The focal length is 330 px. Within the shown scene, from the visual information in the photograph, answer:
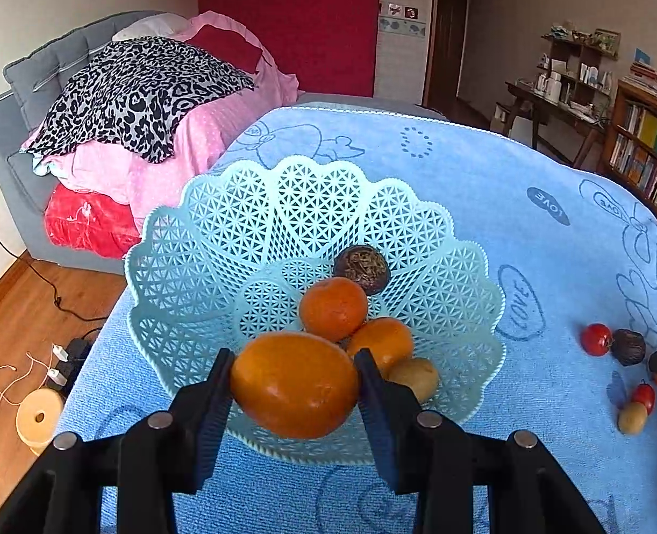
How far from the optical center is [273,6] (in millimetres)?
2485

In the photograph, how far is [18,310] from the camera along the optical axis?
0.978 meters

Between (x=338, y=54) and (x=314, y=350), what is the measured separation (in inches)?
134.77

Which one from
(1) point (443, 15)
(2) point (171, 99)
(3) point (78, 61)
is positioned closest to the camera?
(2) point (171, 99)

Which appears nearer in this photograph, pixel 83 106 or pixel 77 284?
pixel 83 106

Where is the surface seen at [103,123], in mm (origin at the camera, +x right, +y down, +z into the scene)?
(-742, -497, 848)

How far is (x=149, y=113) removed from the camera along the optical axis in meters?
0.835

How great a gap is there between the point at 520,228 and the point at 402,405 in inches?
12.78

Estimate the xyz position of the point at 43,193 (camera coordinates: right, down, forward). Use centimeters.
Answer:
(-121.6, -33.2, 100.8)

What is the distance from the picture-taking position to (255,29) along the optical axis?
2.628m

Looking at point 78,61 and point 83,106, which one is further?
point 78,61

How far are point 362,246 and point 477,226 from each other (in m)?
0.156

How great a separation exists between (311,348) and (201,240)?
0.451 ft

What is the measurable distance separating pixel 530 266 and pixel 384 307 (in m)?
0.170

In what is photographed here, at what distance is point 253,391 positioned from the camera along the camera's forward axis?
0.320 feet

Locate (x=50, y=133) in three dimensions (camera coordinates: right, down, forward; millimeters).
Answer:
(-1122, -572, 916)

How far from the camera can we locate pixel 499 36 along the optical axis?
3067 mm

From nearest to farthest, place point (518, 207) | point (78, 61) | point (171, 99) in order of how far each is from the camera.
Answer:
point (518, 207) < point (171, 99) < point (78, 61)

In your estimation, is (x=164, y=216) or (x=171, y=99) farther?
(x=171, y=99)

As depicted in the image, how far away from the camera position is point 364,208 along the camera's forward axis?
26.0cm

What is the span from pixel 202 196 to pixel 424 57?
12.197 ft

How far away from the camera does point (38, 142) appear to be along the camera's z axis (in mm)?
898

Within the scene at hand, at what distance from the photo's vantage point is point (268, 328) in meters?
0.201
